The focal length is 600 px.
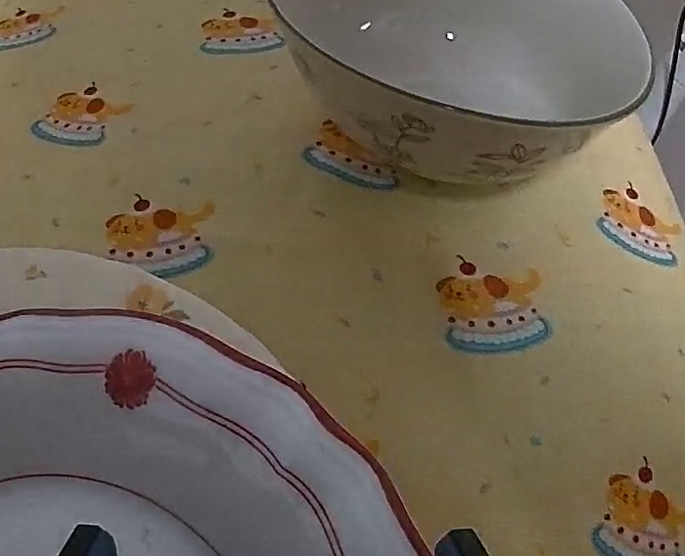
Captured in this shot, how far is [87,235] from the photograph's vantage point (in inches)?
7.83

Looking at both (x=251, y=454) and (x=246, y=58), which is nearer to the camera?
(x=251, y=454)

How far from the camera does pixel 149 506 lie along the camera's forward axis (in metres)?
0.117

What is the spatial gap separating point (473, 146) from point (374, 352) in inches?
2.75

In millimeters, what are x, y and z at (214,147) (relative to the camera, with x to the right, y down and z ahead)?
(-47, -50, 222)

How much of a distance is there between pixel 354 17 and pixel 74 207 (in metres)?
0.124

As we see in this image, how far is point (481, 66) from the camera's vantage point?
0.726 ft

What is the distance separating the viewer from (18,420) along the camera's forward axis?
0.121 m

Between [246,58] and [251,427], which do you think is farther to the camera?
[246,58]

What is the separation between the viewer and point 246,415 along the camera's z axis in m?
0.112

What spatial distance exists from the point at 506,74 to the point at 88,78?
173mm

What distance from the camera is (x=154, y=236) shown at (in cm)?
20.0

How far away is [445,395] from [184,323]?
0.089 metres

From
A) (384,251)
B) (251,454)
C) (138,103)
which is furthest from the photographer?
(138,103)

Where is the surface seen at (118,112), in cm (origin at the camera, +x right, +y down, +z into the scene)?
(-8.9, -7.1, 22.9)

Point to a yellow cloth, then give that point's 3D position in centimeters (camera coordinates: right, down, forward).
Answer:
(103, 172), at (-8.8, -4.2, 21.3)

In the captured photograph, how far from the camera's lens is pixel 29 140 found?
0.725 ft

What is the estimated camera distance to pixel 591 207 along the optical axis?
0.226 m
